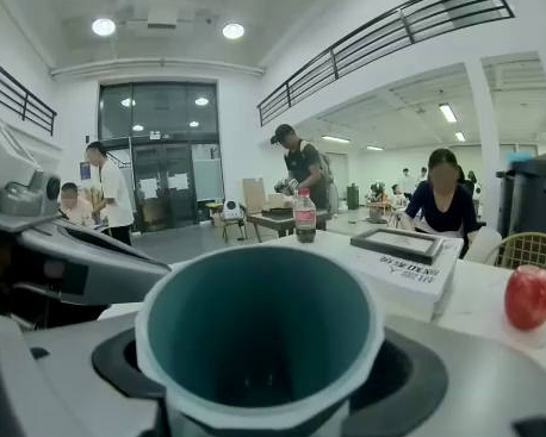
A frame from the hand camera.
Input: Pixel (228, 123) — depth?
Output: 199.7 in
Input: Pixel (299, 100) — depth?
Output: 148.9 in
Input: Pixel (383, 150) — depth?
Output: 230.9 in
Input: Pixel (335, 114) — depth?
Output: 137.4 in
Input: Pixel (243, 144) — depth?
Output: 212.9 in
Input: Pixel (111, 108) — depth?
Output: 137.3 in
